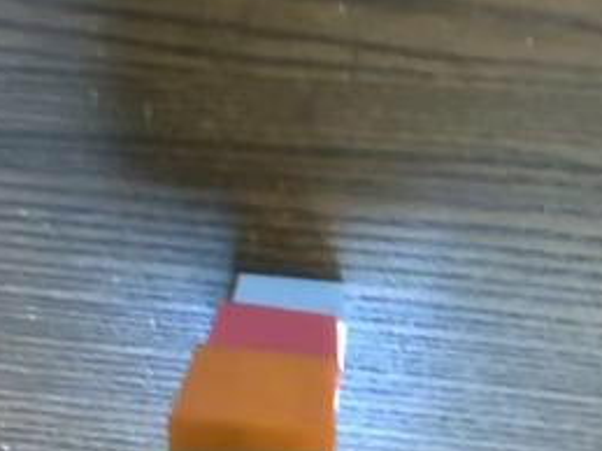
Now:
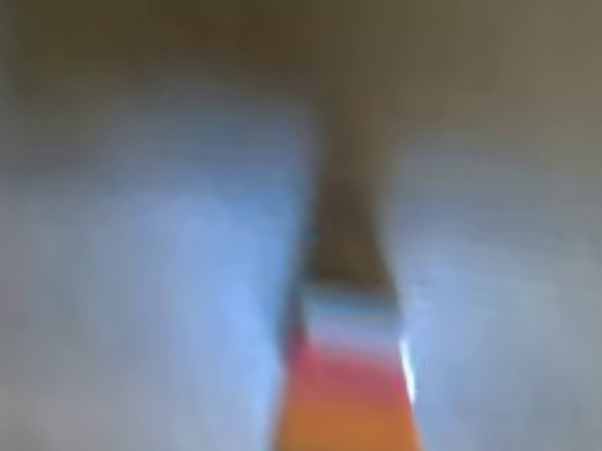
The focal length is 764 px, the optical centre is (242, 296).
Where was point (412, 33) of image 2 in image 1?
[374, 83]
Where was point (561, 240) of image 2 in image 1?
[543, 286]
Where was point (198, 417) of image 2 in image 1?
out of view
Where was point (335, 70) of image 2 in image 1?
[301, 122]
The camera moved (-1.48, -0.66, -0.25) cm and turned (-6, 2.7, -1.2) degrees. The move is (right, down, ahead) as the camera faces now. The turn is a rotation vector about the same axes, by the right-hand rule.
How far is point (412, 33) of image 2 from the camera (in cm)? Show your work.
Same point in image 1: (374, 83)
Lens distortion: small
Without the rotation = (374, 83) rotated by (6, -2.7, 1.2) degrees = (347, -2)
Shift in x = 347 - 412 = -65 px
Pixels from centre = 347 - 242 = 105 px
Depth = (focal length · move right - pixels from centre · move ahead) / shift = (764 · (-1.48) - 105 · (-0.25)) / (-65) = (-1130.72 - (-26.25)) / (-65) = -1104.47 / (-65) = 17.0 cm
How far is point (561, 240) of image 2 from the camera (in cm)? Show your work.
Same point in image 1: (543, 286)
Lens distortion: small
Without the rotation = (543, 286) rotated by (6, -2.7, 1.2) degrees = (505, 212)
Shift in x = 505 - 561 = -56 px
Pixels from centre = 505 - 242 = 263 px
Depth = (focal length · move right - pixels from centre · move ahead) / shift = (764 · (-1.48) - 263 · (-0.25)) / (-56) = (-1130.72 - (-65.75)) / (-56) = -1064.97 / (-56) = 19.0 cm
